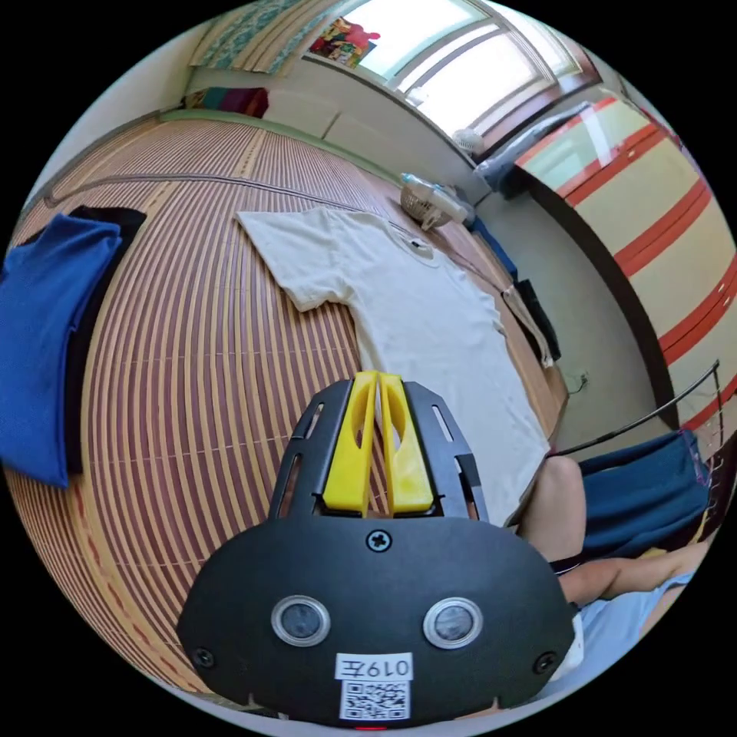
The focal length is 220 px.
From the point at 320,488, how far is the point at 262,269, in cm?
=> Somewhere around 25.8 cm.
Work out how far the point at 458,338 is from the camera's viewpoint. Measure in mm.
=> I'd estimate 418 mm.
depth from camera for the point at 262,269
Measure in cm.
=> 22.6 cm, roughly.
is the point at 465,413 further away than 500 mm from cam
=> no
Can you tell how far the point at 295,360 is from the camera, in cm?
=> Around 20.5 cm.
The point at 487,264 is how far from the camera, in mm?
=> Its depth is about 1154 mm.
